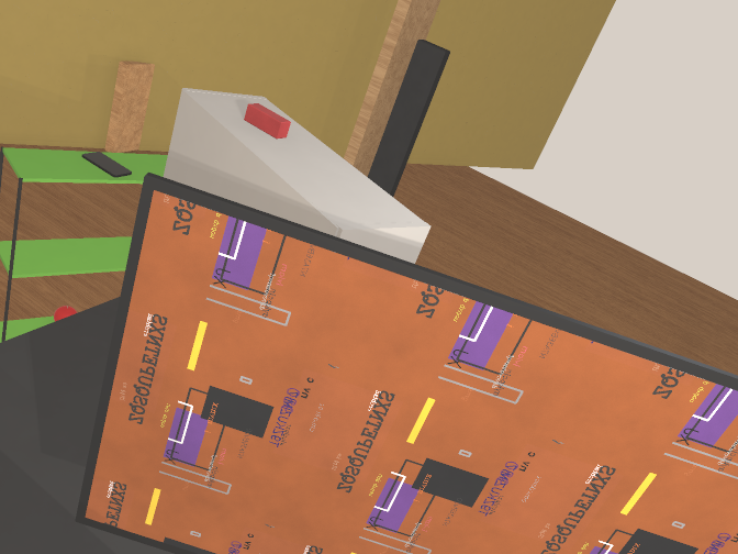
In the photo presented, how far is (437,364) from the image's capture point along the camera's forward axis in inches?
21.65

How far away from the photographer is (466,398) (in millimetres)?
563

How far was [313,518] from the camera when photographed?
63.6 centimetres

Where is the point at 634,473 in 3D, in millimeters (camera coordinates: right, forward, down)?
(219, 586, 162)

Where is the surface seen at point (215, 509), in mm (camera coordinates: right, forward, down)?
(-143, 640, 218)

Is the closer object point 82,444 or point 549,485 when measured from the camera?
point 549,485

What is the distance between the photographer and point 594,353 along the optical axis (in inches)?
21.10

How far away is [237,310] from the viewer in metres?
0.540

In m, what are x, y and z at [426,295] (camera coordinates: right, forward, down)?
(0.043, 0.523, 0.014)

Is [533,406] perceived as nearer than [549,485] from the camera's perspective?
Yes

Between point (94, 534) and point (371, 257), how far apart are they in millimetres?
561

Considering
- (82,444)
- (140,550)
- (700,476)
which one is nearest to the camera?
(700,476)

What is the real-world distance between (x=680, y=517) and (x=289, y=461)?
13.25 inches

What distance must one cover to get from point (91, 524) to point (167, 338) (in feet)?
0.805

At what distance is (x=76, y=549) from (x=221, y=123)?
0.590 meters

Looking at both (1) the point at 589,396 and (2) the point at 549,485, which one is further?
(2) the point at 549,485

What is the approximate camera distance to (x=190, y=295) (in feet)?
1.759

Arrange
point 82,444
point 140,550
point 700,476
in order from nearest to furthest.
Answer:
point 700,476 < point 140,550 < point 82,444

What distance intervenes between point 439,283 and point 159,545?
15.60 inches

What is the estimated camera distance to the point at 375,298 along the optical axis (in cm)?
52.7

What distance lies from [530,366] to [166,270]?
0.960 feet

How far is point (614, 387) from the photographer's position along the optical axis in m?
0.549

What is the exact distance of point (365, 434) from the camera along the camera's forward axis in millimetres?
587
